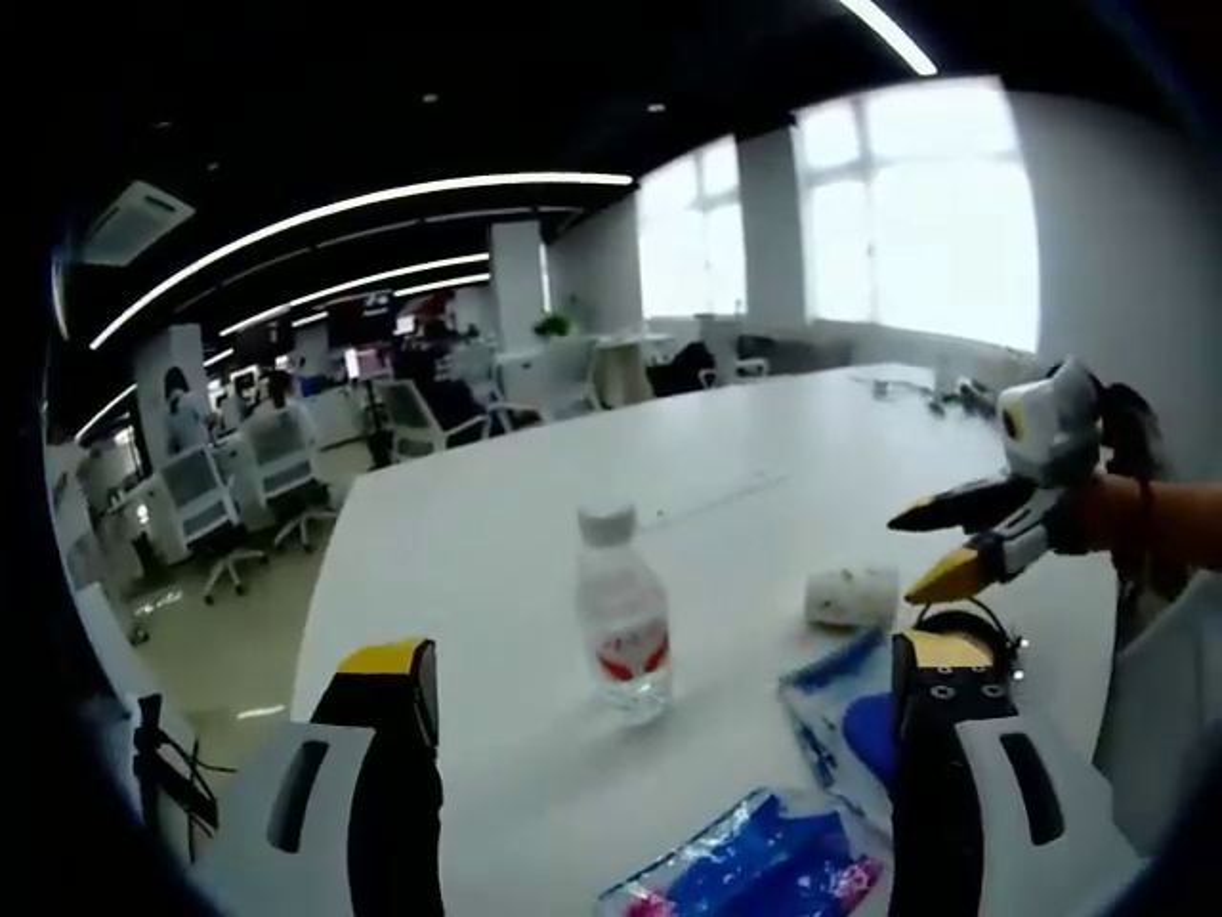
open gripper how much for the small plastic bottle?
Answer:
0.05 metres
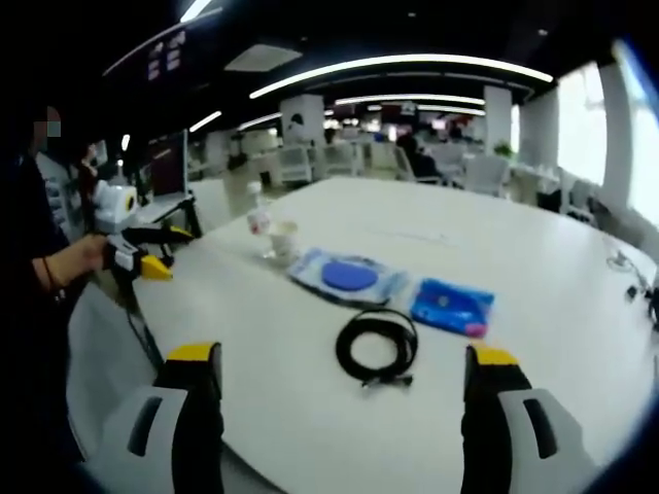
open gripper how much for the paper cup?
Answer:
0.05 metres
